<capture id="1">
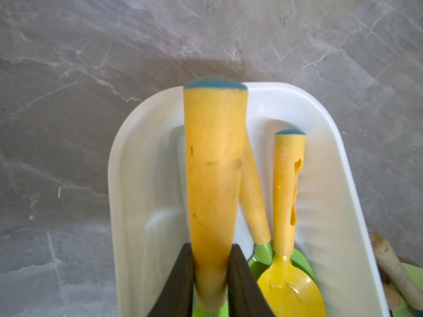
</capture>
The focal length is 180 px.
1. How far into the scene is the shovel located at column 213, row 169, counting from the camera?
Roughly 7.3 centimetres
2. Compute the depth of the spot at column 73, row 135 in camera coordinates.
Roughly 14.6 centimetres
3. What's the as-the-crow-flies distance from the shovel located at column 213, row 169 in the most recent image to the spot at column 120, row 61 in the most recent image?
Roughly 15.7 centimetres
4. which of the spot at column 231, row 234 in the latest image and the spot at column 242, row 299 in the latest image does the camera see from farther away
The spot at column 231, row 234 in the latest image
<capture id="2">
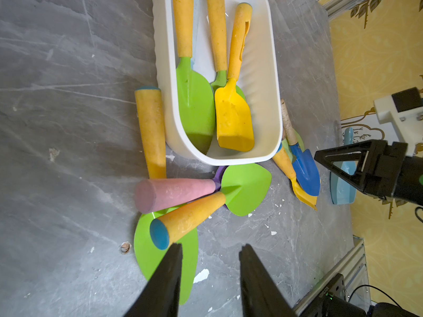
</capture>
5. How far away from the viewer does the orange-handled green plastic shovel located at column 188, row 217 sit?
Roughly 16.8 centimetres
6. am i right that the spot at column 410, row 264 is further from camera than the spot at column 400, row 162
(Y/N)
Y
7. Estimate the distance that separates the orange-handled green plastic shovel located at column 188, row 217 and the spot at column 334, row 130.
Roughly 54.7 centimetres
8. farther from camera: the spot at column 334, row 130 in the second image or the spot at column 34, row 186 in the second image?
The spot at column 334, row 130 in the second image
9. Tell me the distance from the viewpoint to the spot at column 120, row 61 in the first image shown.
Roughly 16.5 centimetres
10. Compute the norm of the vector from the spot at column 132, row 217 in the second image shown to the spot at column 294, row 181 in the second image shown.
Roughly 30.7 centimetres
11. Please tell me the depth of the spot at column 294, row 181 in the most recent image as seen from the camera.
Roughly 36.2 centimetres
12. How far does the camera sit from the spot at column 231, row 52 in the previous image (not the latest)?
Roughly 20.1 centimetres
